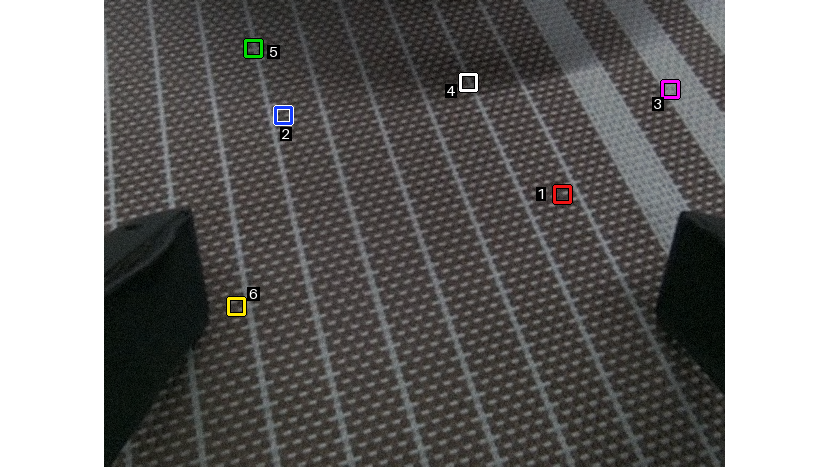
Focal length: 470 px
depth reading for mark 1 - 10.8 cm
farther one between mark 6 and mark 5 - mark 5
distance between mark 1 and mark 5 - 8.7 cm
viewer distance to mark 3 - 12.2 cm
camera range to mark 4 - 12.0 cm
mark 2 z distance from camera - 11.3 cm
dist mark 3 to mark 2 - 9.9 cm
